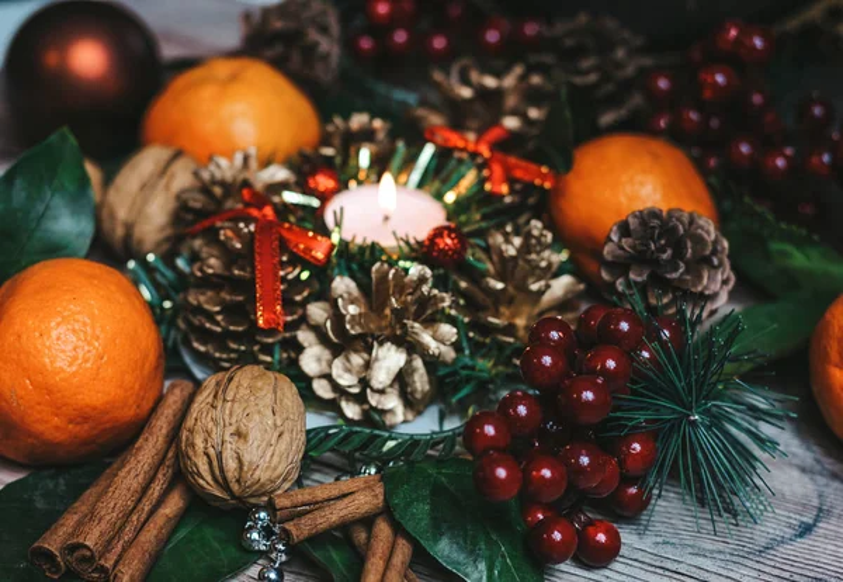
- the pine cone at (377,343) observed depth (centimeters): 39.4
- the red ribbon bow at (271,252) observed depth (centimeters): 40.6
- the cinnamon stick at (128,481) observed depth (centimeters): 36.7
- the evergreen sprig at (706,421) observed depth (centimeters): 36.4
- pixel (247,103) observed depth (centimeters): 48.2
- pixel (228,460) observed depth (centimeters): 35.3
